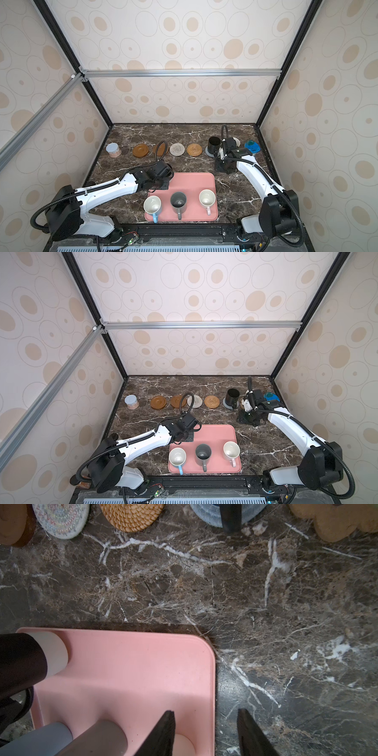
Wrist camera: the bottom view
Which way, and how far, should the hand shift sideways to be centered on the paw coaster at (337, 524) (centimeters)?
Roughly 13.4 centimeters right.
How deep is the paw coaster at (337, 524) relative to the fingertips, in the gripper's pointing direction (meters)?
Around 0.117 meters to go.
